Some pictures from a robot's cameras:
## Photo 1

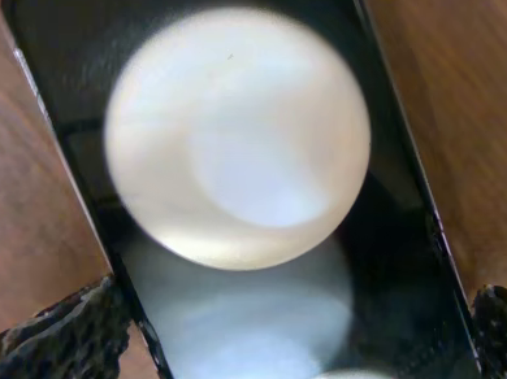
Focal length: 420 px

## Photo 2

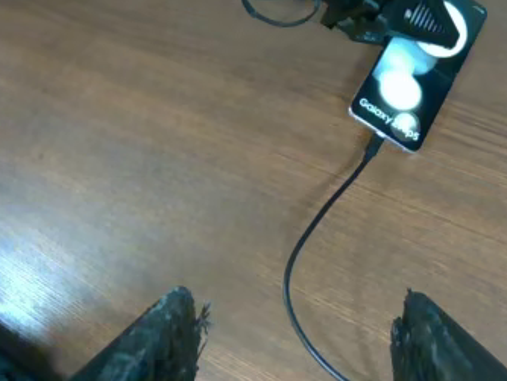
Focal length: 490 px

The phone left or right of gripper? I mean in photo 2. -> right
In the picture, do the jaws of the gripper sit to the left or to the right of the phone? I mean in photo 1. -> left
